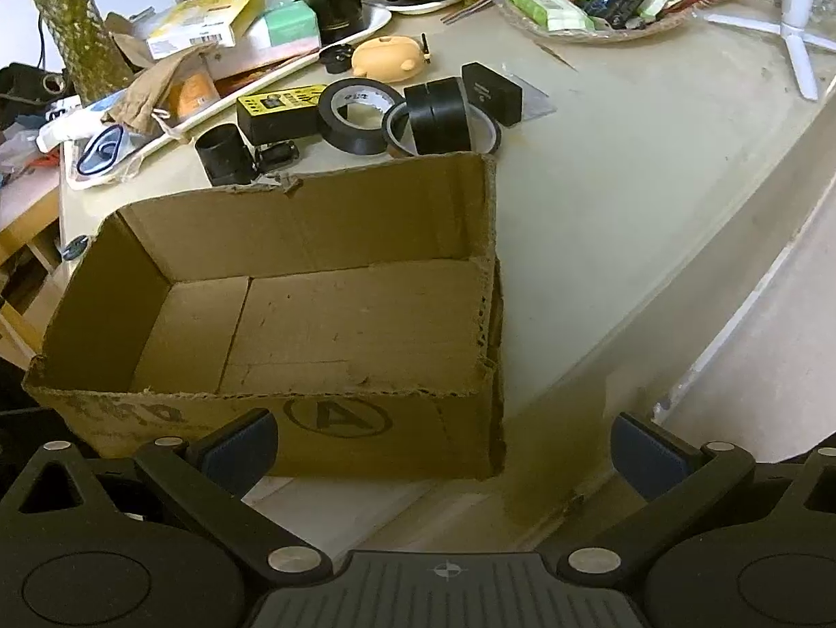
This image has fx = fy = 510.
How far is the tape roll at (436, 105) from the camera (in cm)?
34.0
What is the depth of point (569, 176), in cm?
33.9
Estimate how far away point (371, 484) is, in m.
0.216
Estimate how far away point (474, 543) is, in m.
0.232
